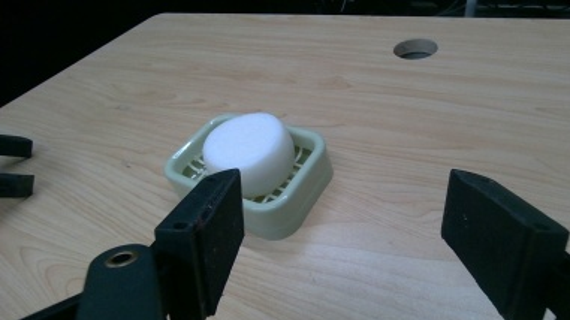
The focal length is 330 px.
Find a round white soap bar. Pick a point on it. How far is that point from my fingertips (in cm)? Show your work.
Where the fingertips would meet: at (342, 198), depth ≈ 11.2 cm
Round white soap bar: at (247, 145), depth ≈ 23.0 cm
Ahead = object depth − fingertip depth = 23.0 − 11.2 = 11.8 cm
Right of the fingertips ≈ -5.8 cm
Down from the fingertips ≈ -3.0 cm
Total distance = √(ahead² + right² + down²) = √(11.8² + (-5.8)² + (-3.0)²) = 13.5 cm
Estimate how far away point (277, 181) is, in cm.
23.3
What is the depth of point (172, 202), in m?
0.279
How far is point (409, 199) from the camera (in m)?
0.238
